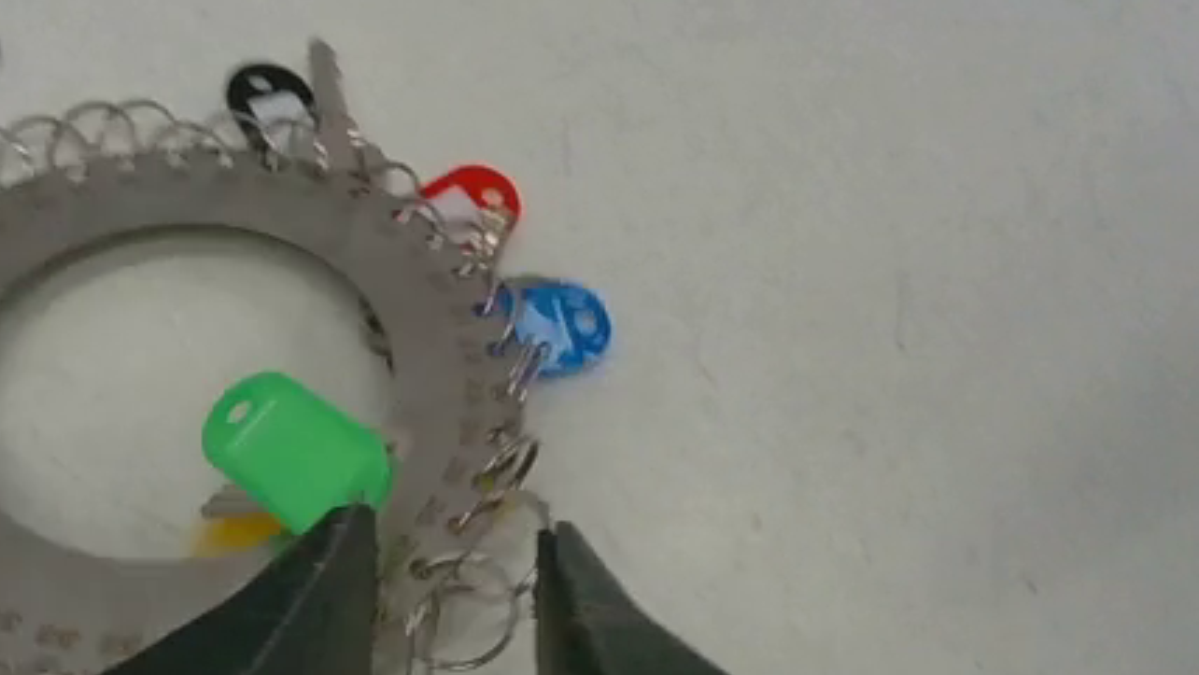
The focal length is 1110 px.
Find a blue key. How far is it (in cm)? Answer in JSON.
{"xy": [558, 323], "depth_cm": 26.4}
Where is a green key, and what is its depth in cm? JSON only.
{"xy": [292, 449], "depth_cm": 21.4}
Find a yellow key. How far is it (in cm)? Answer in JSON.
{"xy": [242, 533], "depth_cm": 22.7}
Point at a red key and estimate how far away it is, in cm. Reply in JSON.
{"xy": [472, 191], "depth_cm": 28.3}
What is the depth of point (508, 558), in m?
0.244
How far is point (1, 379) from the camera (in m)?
0.238
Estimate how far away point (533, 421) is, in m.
0.260
